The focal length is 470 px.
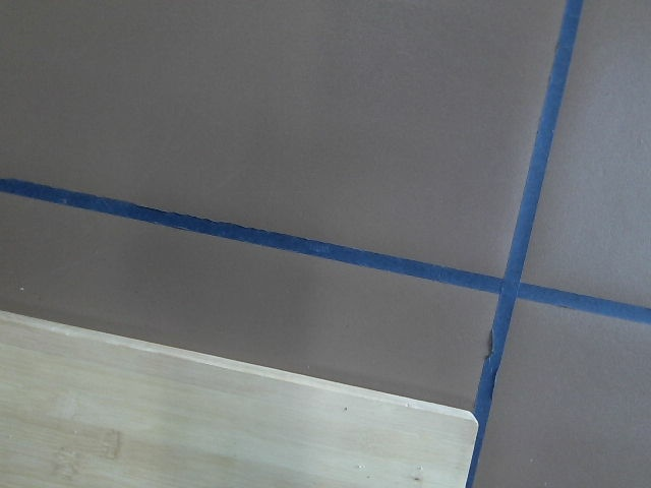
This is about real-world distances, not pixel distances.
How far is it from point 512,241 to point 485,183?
0.04 m

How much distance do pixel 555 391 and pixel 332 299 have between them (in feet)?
0.51

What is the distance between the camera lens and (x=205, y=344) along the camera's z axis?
11.90 inches

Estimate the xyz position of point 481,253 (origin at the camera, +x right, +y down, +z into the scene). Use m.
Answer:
(0.098, 0.007, 0.297)

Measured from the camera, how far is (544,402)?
0.30 m

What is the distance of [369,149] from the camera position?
0.973ft

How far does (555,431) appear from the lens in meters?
0.30

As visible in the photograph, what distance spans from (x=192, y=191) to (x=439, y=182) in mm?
157

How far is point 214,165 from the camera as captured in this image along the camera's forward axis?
0.30m

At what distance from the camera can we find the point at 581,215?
295 mm

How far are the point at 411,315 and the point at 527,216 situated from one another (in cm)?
9.6

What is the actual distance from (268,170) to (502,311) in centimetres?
17.4

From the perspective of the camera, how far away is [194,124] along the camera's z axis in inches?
11.74

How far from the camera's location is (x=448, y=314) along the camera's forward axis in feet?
0.98

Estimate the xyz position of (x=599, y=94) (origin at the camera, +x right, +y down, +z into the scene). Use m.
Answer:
(0.170, -0.093, 0.292)

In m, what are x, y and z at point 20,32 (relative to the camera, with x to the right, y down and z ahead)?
(-0.195, -0.135, 0.298)

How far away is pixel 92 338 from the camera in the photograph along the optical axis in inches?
11.51

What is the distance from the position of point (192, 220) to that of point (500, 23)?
22.9 cm
